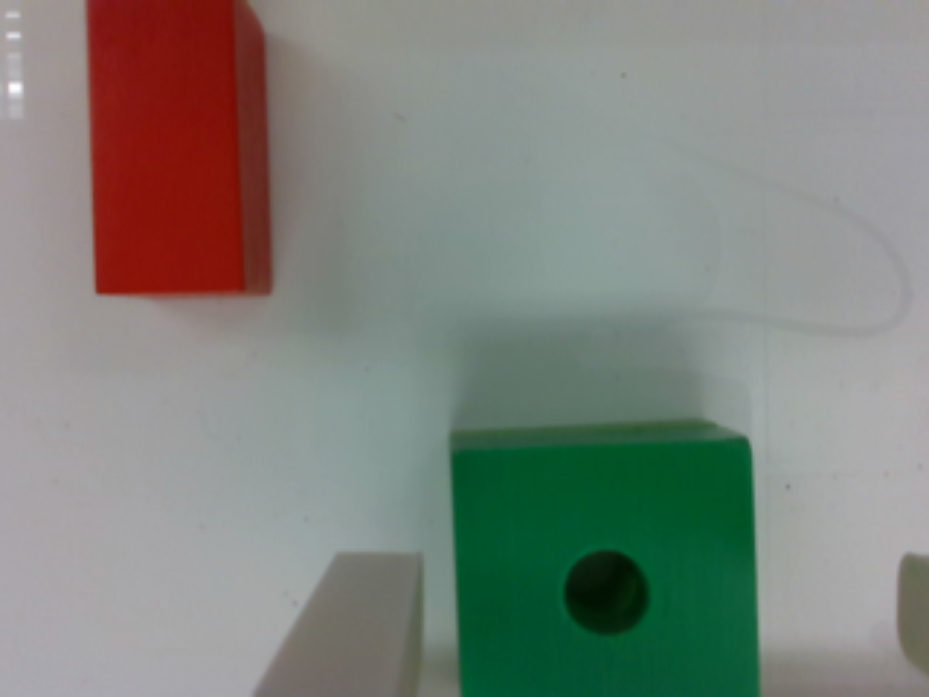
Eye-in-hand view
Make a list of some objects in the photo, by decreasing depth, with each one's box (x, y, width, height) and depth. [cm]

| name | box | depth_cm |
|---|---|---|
| green block | [453, 421, 308, 276] | 19.9 |
| red block | [87, 0, 183, 293] | 17.1 |

